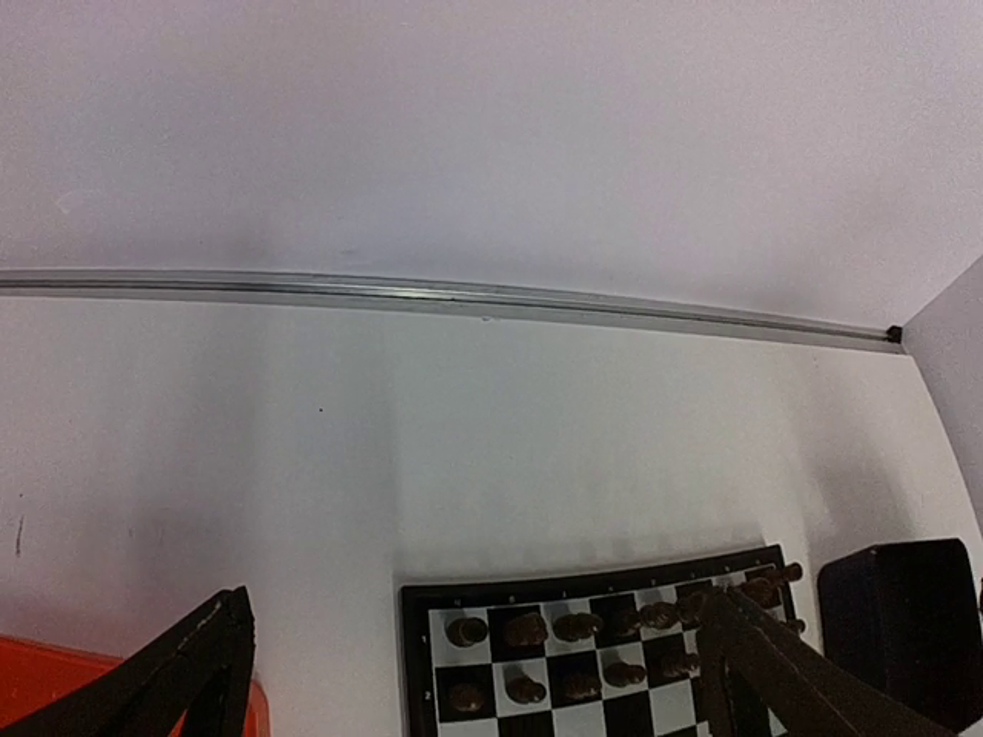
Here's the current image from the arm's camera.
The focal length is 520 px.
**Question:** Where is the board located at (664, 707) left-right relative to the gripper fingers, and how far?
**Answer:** 11.3 cm to the right

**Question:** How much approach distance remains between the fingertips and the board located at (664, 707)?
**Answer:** About 7.9 cm

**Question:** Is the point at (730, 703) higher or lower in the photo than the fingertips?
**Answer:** Lower

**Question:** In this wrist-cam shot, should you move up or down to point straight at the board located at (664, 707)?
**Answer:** Down

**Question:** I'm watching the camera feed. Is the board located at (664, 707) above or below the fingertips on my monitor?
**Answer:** Below

